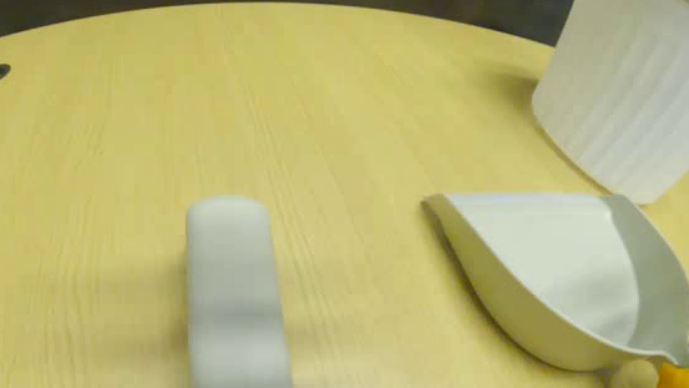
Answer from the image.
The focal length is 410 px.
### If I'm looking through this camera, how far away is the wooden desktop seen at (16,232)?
Roughly 16.7 centimeters.

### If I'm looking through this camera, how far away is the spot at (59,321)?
Roughly 14.3 centimeters.

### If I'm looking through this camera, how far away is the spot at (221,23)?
Roughly 39.1 centimeters.

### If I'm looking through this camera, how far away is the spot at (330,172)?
Roughly 25.1 centimeters.

